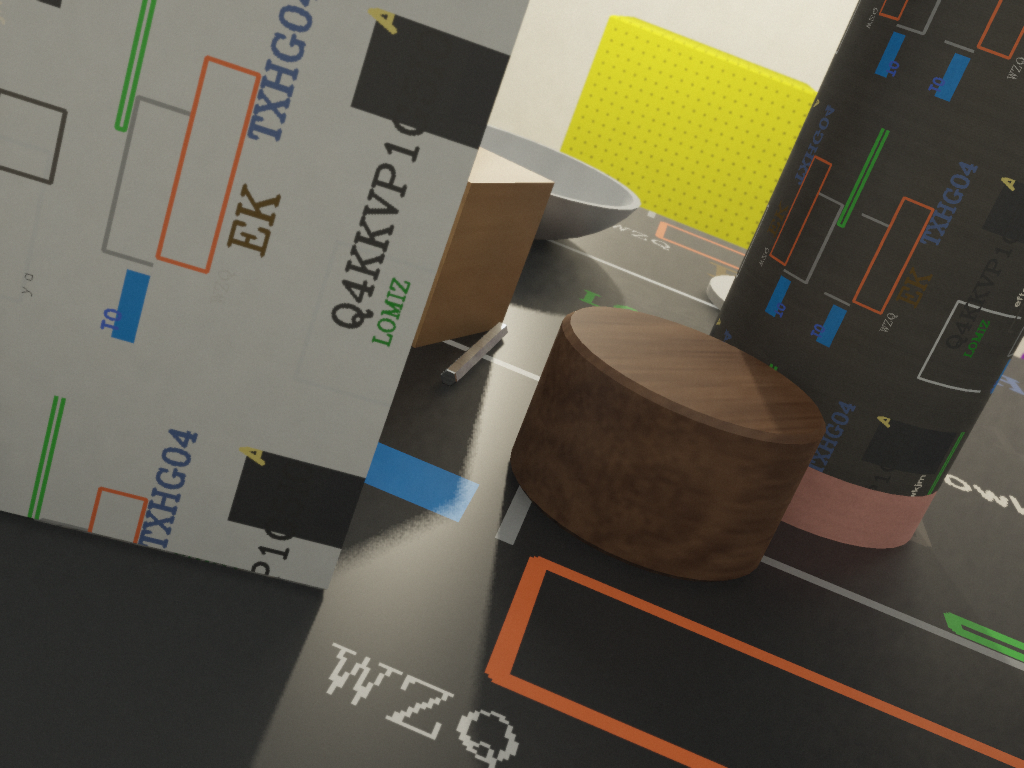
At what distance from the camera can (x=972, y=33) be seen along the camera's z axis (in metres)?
0.228

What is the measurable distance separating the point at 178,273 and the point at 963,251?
6.54 inches

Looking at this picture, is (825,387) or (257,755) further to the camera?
(825,387)

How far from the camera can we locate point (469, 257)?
0.936 feet

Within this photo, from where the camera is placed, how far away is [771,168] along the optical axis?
237.7 centimetres

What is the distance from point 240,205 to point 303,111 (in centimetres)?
1.5

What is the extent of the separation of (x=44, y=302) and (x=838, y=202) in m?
0.168

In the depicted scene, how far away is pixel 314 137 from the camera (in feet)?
0.481

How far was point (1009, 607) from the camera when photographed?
0.265m

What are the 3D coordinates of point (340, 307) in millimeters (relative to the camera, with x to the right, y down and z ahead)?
(-24, -11, 156)

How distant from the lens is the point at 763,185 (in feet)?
7.842

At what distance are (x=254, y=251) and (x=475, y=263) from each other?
141mm

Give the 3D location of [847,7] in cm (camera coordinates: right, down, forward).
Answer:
(88.0, -98.8, 294.9)

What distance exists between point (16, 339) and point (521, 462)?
107mm

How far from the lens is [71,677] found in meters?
0.140

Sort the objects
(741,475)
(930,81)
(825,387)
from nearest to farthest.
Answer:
(741,475) < (930,81) < (825,387)

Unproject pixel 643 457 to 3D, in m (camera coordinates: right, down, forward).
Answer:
(0.025, 0.014, 0.210)

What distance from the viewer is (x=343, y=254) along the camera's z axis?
153mm

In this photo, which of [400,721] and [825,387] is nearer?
[400,721]

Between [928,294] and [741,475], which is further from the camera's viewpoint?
[928,294]

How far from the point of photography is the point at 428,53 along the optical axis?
144mm

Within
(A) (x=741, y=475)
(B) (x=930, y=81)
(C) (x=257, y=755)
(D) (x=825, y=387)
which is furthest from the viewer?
(D) (x=825, y=387)

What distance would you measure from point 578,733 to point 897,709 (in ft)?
0.236
